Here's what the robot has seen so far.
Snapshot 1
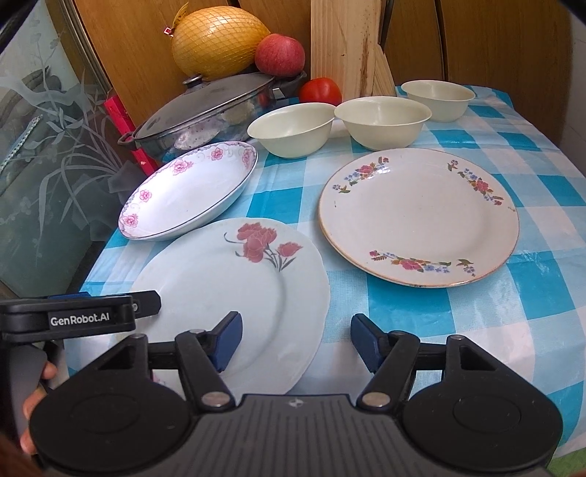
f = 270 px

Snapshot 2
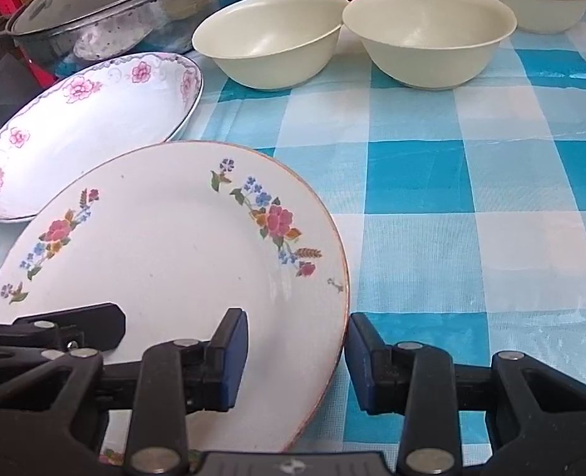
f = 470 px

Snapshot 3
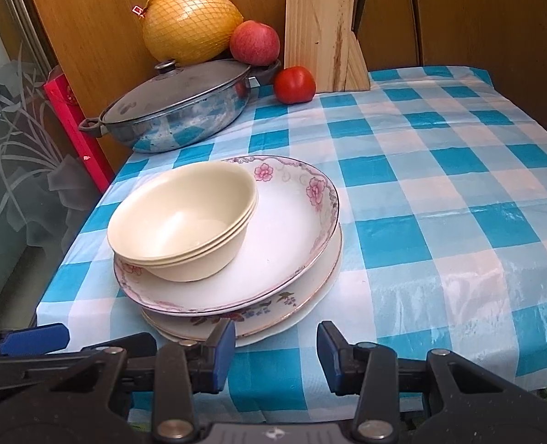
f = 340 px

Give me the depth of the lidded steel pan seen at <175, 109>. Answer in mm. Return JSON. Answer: {"value_mm": 441}
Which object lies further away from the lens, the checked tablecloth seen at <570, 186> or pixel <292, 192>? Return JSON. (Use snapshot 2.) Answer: {"value": "checked tablecloth seen at <570, 186>"}
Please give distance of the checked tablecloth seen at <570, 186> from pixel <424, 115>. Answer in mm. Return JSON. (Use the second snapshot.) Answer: {"value_mm": 102}
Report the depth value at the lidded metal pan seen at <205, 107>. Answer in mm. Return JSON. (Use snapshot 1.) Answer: {"value_mm": 321}
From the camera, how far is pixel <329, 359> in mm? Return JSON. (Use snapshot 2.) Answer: {"value_mm": 139}
